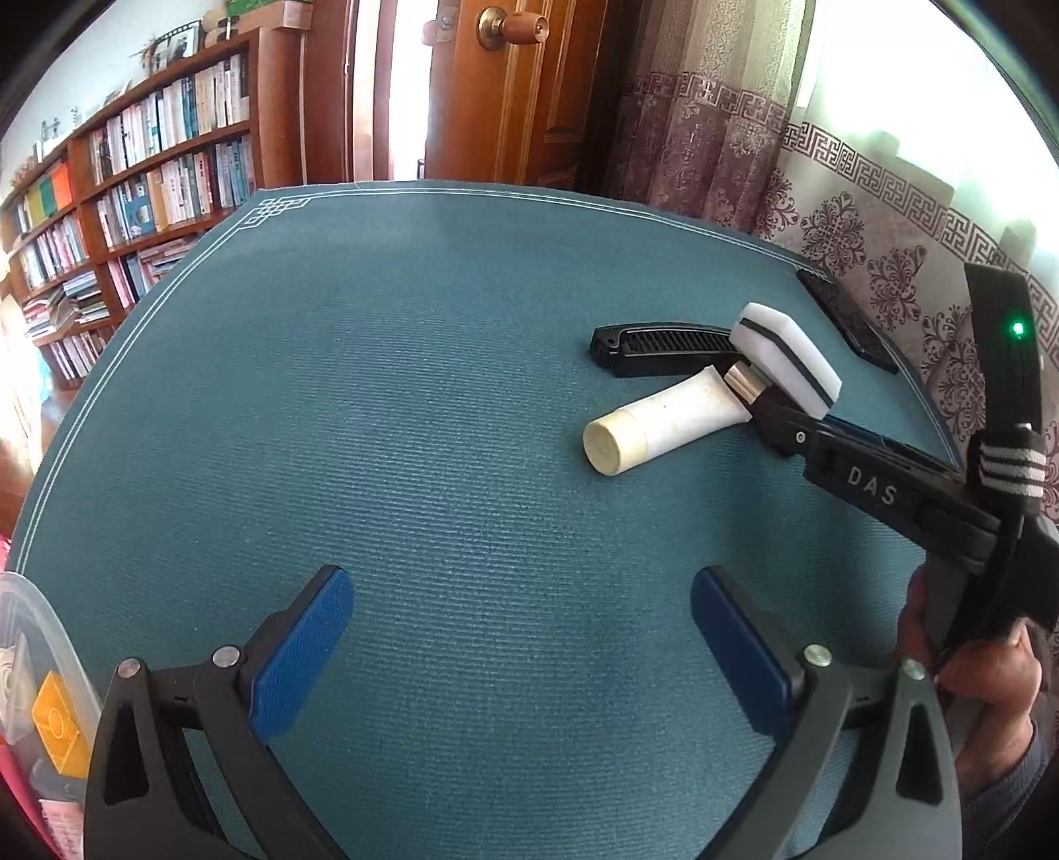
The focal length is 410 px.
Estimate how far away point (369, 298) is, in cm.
22.3
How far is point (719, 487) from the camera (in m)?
0.17
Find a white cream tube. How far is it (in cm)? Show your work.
Position in the image: (700, 404)
Opposite edges: (652, 395), (673, 449)
Apparent span = √((673 − 652)² + (449 − 395)²) = 58 px
True span ≈ 2.5 cm
Depth = focal length × true span / apparent span = 410 × 2.5 / 58 = 17.7 cm
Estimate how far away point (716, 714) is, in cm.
11.0
